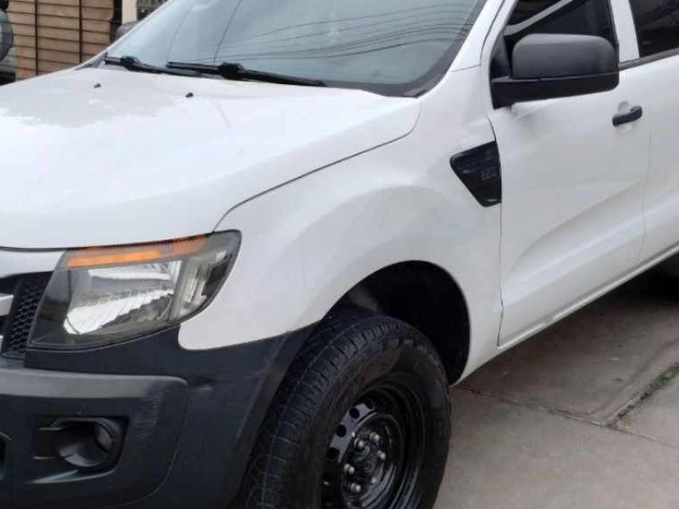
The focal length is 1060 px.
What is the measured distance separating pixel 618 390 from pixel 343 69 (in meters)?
2.10

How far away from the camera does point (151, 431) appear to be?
2.47 meters

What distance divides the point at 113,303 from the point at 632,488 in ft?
7.10

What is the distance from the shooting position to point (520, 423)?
4318 mm

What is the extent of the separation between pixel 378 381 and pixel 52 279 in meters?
0.99

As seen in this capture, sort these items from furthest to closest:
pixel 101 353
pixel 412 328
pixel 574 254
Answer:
pixel 574 254 → pixel 412 328 → pixel 101 353

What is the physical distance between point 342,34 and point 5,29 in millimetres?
10684

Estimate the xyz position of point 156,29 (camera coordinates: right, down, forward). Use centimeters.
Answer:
(-73, -89, 417)

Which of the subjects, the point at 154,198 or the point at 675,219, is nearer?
the point at 154,198

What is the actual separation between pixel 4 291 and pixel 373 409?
111 centimetres

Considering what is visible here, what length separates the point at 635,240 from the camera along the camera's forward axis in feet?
14.1

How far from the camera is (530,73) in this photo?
131 inches

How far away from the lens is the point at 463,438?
417 cm

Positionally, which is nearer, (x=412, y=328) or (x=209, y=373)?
(x=209, y=373)

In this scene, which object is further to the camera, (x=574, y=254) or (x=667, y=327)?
(x=667, y=327)

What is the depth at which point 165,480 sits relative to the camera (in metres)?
2.53

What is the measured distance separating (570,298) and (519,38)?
978mm

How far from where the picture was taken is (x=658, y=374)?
16.0 ft

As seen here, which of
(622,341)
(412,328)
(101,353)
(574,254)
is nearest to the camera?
(101,353)

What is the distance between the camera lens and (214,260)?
8.29ft

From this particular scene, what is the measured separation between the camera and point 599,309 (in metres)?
5.82

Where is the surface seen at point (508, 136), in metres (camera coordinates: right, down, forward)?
(0.55, -0.38, 3.45)

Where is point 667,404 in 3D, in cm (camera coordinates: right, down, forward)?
(138, 64, 454)
